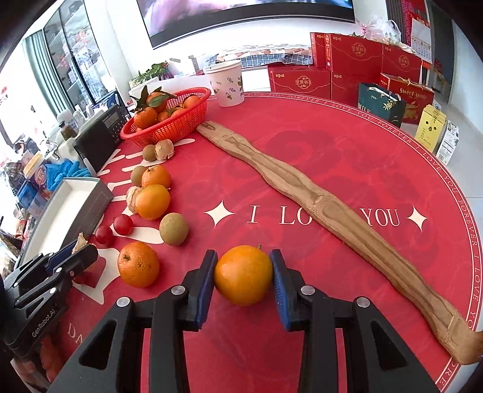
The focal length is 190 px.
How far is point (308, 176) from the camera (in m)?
0.173
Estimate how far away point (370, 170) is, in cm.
16.4
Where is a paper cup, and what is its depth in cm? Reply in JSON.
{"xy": [228, 82], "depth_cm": 27.7}
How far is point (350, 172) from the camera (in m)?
0.167
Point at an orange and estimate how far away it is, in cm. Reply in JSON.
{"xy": [243, 280], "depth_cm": 9.1}
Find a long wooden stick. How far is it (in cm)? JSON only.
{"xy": [317, 205], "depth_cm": 14.2}
